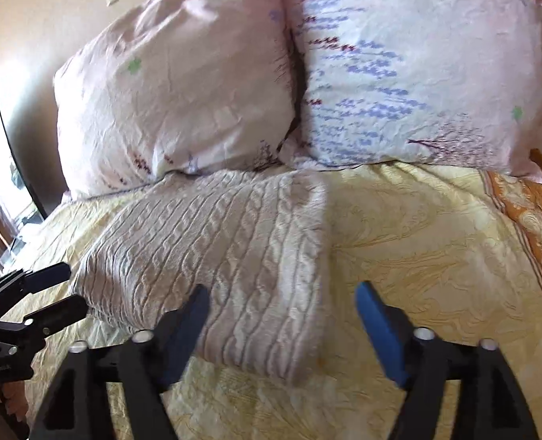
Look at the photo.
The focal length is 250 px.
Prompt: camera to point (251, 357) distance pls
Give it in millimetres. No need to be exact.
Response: 113

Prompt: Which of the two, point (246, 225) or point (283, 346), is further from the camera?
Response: point (246, 225)

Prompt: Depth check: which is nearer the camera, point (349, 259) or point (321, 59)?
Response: point (349, 259)

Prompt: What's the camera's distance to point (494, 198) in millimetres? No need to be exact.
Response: 222

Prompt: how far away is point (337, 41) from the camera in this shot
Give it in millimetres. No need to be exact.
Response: 238

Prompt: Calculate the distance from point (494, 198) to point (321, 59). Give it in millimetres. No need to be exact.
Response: 293

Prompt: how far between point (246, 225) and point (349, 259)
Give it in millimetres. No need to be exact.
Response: 94

